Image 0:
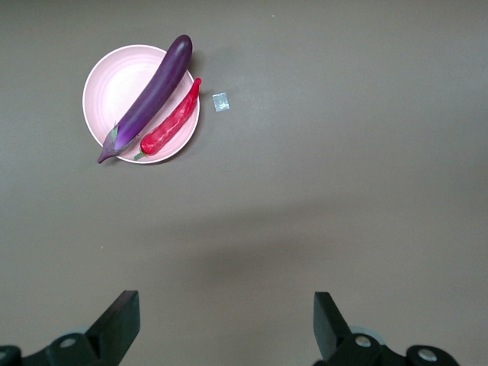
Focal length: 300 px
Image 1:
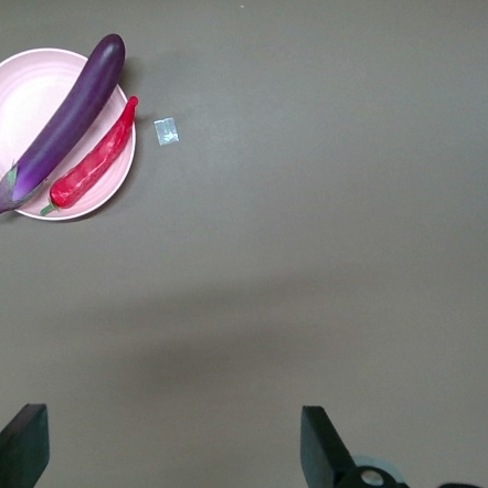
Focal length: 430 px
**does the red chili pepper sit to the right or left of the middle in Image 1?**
left

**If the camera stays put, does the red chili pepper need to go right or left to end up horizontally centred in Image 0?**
right

